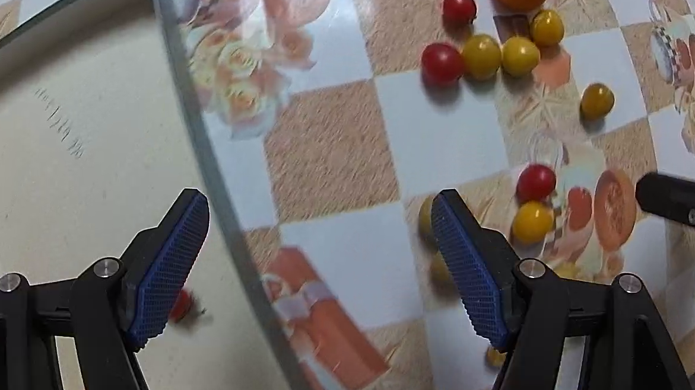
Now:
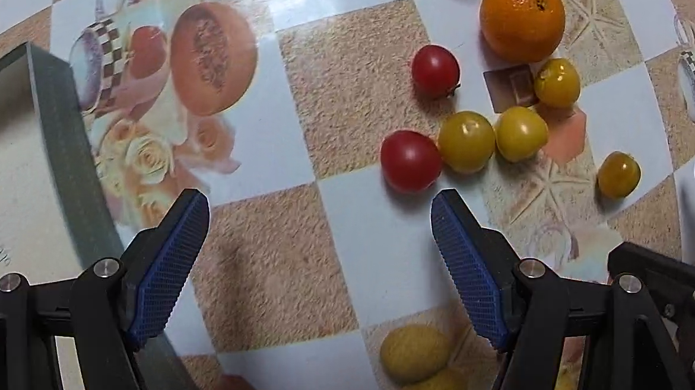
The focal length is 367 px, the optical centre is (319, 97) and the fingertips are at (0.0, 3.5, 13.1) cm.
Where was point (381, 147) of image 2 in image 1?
[421, 55]
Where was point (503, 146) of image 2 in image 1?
[507, 62]
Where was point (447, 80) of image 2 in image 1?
[467, 13]
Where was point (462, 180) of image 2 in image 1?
[478, 86]
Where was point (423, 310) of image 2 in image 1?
[451, 186]
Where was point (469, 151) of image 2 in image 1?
[483, 60]
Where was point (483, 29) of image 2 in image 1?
out of view
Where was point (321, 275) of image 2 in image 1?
[373, 151]
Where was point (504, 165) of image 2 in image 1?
[509, 80]
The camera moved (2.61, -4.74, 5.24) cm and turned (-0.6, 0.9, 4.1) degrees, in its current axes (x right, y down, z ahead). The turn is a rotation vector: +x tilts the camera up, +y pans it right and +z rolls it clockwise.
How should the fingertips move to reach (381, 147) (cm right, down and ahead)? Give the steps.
Match in image 1: (421, 55)
Lens distortion: small
Without the rotation = (421, 55) rotated by (0.6, -0.9, -4.1) degrees = (412, 44)
Shift in y = 44 − 147 = -103 px
Pixels from centre = 44 − 97 = -53 px
Depth = (focal length × move down − pixels from centre × move ahead) / shift = (367 × (-4.74) − (-53) × 5.24) / (-103) = (-1739.58 − (-277.72)) / (-103) = -1461.86 / (-103) = 14.2 cm
Right of the camera = (x − centre x) × depth / focal length = (381 − 319) × 14.2 / 367 = 2.4 cm
Down from the camera = (y − centre y) × depth / focal length = (147 − 97) × 14.2 / 367 = 1.9 cm
From the fingertips = (right, down, depth) − fingertips = (2.4, 1.9, 14.2) − (0.0, 3.5, 13.1) = (2.4, -1.6, 1.1) cm
Between the fingers? maybe
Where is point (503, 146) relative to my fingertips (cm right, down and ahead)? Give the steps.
Match in image 1: (507, 62)
Lens distortion: too large to triangulate
Depth by eye ≈ 13.0 cm
Right of the camera ≈ 7.2 cm
Down from the camera ≈ 1.9 cm
From the fingertips = (right, down, depth) − fingertips = (7.2, 1.9, 13.0) − (0.0, 3.5, 13.1) = (7.2, -1.6, -0.1) cm
Between the fingers? no
